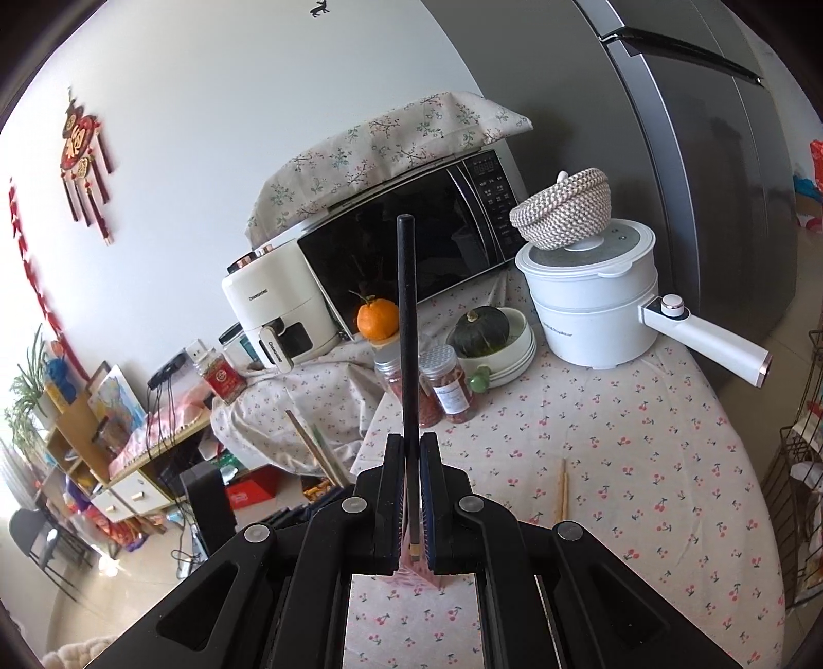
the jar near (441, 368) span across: 5.1 centimetres
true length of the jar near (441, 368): 12.8 centimetres
